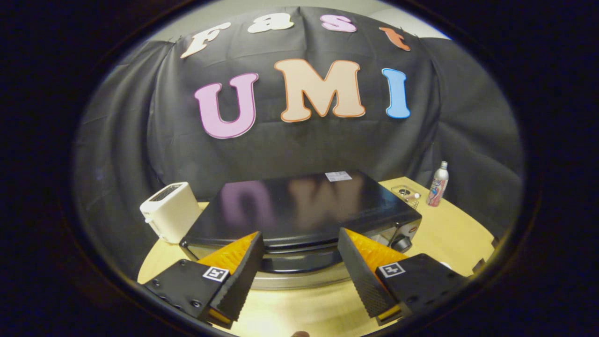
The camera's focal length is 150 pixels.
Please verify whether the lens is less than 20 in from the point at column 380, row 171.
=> no
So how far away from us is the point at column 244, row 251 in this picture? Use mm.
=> Approximately 100 mm.
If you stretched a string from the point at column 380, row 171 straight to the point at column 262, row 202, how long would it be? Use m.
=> I get 0.66 m.
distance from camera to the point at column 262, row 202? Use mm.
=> The camera is 231 mm from the point at column 262, row 202.
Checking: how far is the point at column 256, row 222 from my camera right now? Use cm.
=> Maybe 18 cm.
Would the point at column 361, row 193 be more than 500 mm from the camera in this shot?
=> no
